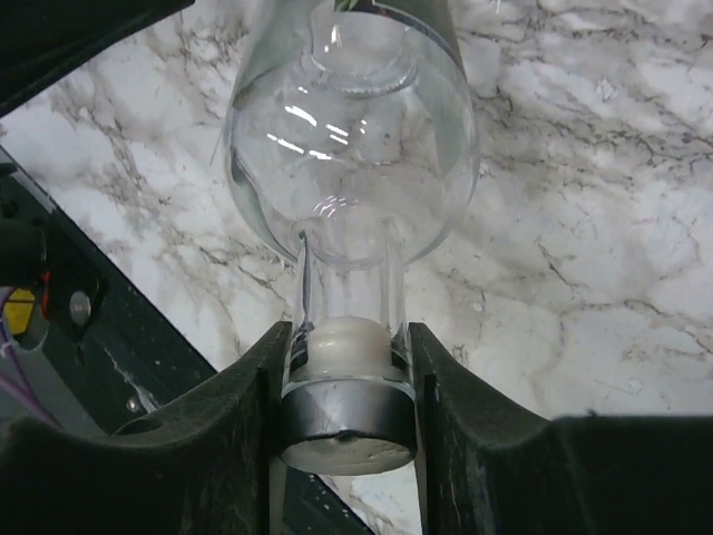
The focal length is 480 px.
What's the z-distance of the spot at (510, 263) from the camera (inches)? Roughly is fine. ~10 in
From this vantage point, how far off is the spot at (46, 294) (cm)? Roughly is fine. ~46 cm
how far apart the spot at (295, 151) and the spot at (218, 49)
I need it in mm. ~255 mm
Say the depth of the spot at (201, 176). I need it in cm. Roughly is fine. ~36 cm
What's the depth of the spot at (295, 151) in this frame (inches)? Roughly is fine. ~6 in
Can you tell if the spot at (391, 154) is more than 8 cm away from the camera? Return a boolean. true
